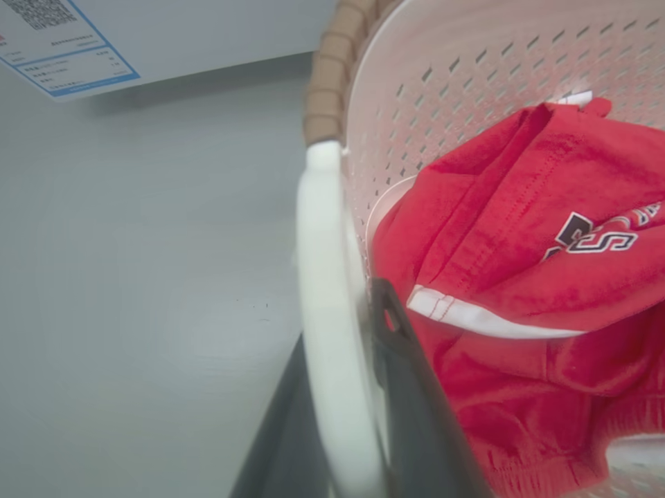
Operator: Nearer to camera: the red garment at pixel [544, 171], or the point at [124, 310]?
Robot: The red garment at pixel [544, 171]
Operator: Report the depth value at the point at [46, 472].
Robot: About 11.1 inches
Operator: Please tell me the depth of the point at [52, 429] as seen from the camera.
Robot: About 11.3 inches
